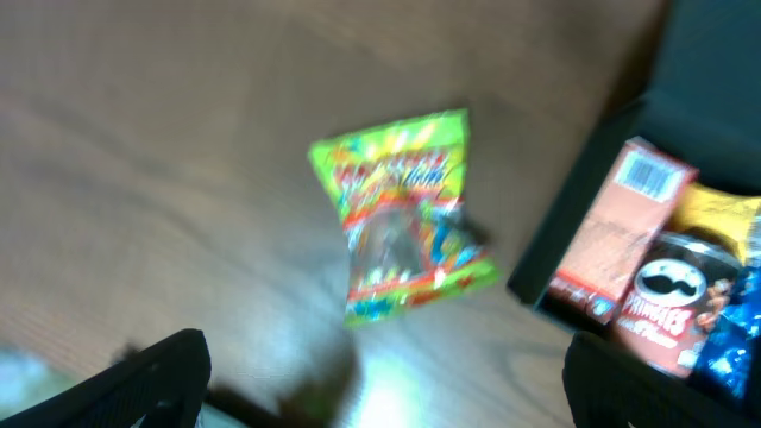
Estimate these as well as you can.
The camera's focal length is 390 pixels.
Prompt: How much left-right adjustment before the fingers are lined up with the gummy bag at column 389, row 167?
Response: 0.6 cm right

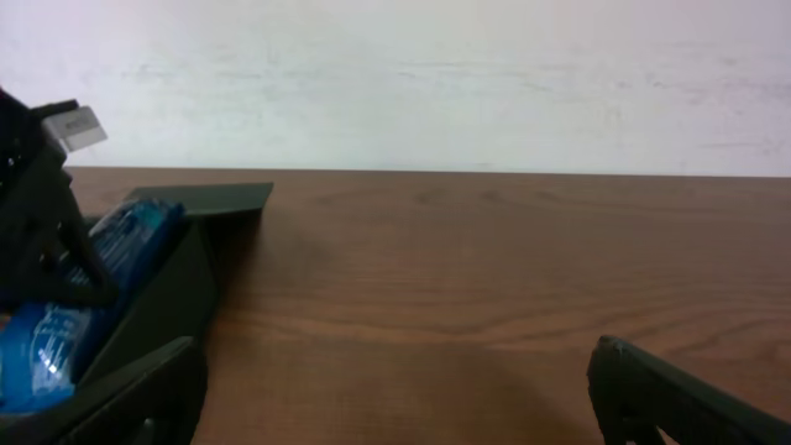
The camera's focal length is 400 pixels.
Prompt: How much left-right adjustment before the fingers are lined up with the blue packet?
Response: 18.3 cm left

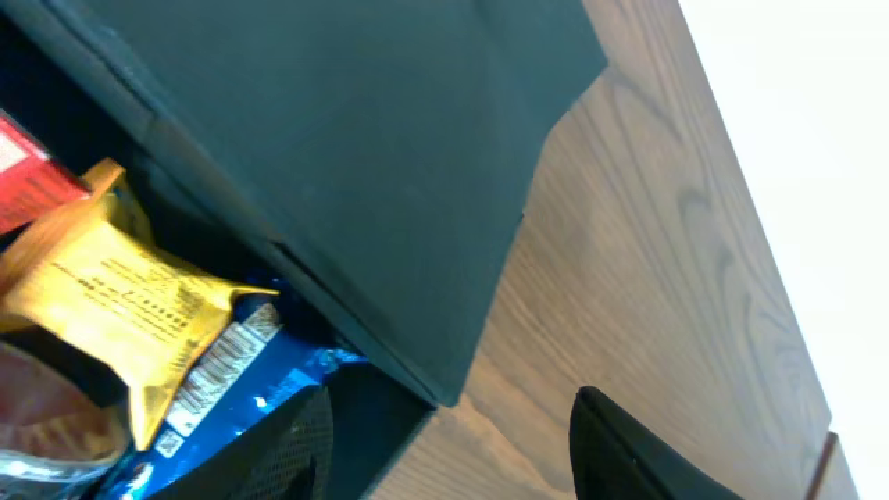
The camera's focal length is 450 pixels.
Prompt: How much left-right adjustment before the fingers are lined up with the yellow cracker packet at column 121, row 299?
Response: 9.1 cm left

